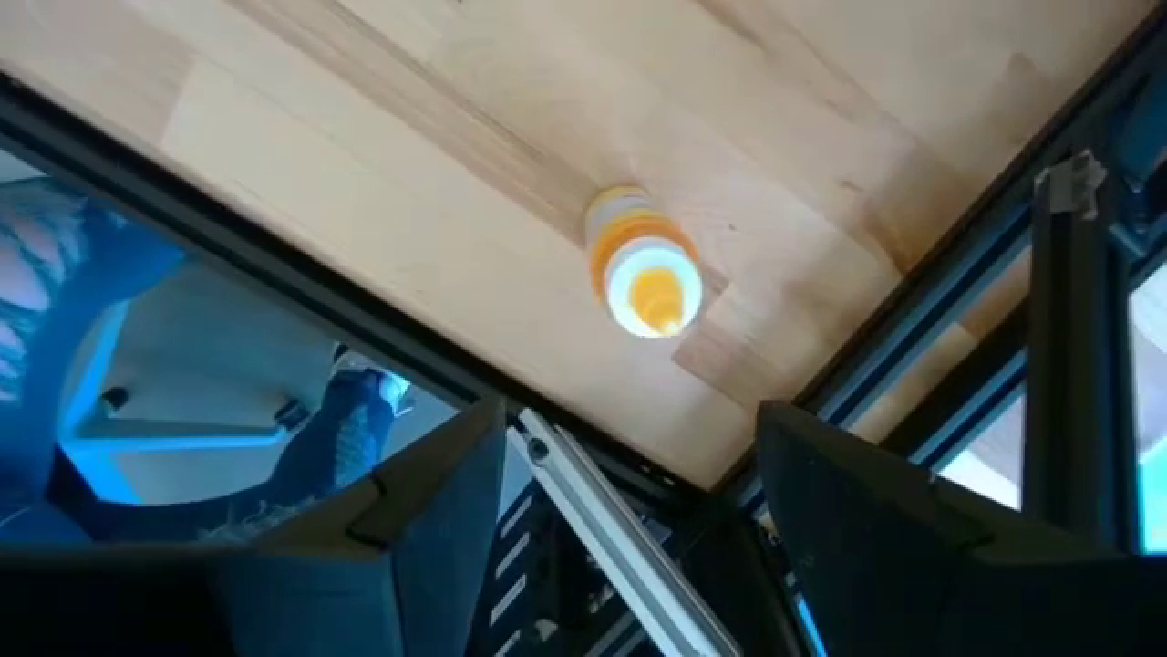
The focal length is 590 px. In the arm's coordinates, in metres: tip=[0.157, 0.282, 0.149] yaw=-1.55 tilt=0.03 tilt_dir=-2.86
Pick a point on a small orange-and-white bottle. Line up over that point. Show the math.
Small orange-and-white bottle: at (642, 265)
Spot straight below the gripper: (615, 299)
Gap right in the image: about 0.007 m
Gap up in the image: about 0.010 m
Image right, in the arm's axes = (cos(yaw), sin(yaw)) = (cos(-1.55), sin(-1.55)) = (0.021, -1.000)
Image up, in the arm's axes = (-sin(yaw), cos(yaw)) = (1.000, 0.021)
Move = gap right * image right + gap up * image up = 0.007 * (0.021, -1.000) + 0.010 * (1.000, 0.021) = (0.010, -0.007) m
New position = tip + move = (0.157, 0.282) + (0.010, -0.007) = (0.167, 0.275) m
Length of the move = sqrt(0.010^2 + (-0.007)^2) = 0.012 m
Lined up before moving (within 0.02 m)? 0.012 < 0.02, so yes
